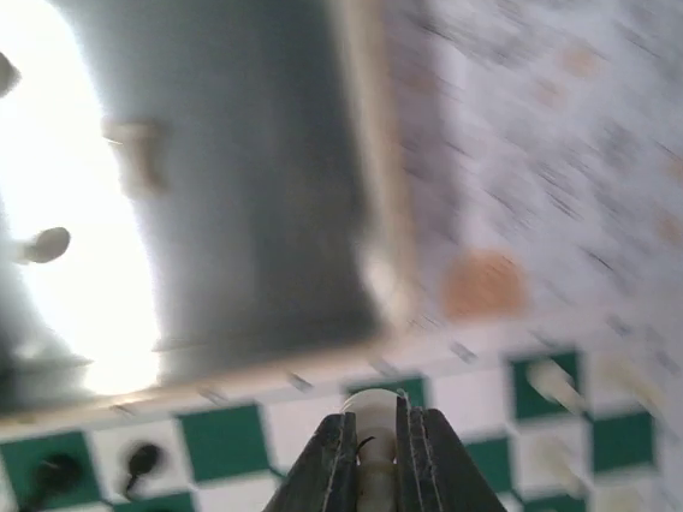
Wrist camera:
- please estimate depth for the spot at pixel (517, 343)
Roughly is fine.
- ~228 millimetres
- Compute the depth of the spot at pixel (16, 477) in camera coordinates. Roughly is fine.
- ~225 millimetres
- does the camera sit more than 400 millimetres from the spot at pixel (35, 209)
- nope
- the spot at pixel (599, 109) further than 120 millimetres from cam
- yep
